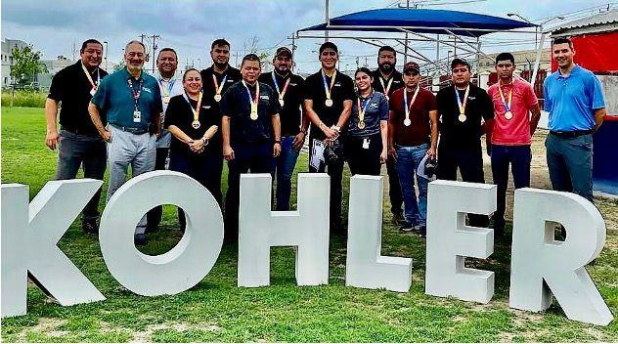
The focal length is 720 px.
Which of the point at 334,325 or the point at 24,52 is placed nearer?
the point at 334,325

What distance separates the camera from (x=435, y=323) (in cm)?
404

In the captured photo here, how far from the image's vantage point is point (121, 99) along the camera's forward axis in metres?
5.64

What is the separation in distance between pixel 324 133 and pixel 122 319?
2.72 meters

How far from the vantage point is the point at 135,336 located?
376 centimetres

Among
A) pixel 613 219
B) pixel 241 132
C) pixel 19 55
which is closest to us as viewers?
pixel 241 132

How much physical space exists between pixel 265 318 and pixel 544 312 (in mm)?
1708

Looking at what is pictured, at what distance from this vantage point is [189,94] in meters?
5.79

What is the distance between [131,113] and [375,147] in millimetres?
2109

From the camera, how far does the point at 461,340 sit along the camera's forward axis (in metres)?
3.77

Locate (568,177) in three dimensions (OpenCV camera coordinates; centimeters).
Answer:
(213, 4, 588)

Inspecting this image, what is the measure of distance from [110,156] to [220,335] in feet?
8.09

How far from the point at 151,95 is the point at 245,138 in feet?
2.76

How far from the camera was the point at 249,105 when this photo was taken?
573 cm

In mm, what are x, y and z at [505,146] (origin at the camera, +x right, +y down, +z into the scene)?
(1658, -219, 6074)

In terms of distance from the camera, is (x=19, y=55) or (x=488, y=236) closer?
(x=488, y=236)

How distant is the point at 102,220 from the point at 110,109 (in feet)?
5.10

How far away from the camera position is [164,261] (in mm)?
4535

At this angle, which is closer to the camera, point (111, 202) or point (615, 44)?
point (111, 202)

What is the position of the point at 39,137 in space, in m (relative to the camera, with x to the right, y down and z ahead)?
(-6.62, -0.85, 17.66)

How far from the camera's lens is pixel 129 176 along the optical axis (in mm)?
10297

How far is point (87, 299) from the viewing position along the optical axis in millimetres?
4340

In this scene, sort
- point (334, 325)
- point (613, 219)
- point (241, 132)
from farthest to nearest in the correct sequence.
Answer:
point (613, 219) → point (241, 132) → point (334, 325)
